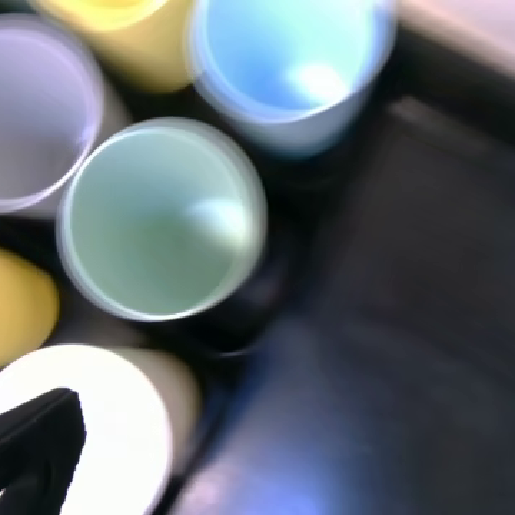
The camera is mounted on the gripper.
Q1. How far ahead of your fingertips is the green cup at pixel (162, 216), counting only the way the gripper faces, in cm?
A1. It's 14.9 centimeters.

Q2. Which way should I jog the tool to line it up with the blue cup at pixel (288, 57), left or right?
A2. For the blue cup at pixel (288, 57), it's left.

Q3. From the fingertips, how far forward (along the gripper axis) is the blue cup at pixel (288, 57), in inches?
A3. About 7.1 inches along the axis.

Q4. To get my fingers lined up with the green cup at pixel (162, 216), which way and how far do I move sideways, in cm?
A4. Something like 7.7 centimeters to the left.

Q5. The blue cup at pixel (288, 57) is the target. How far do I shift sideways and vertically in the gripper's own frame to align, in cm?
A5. Move 1.4 centimeters to the left and 5.6 centimeters up.

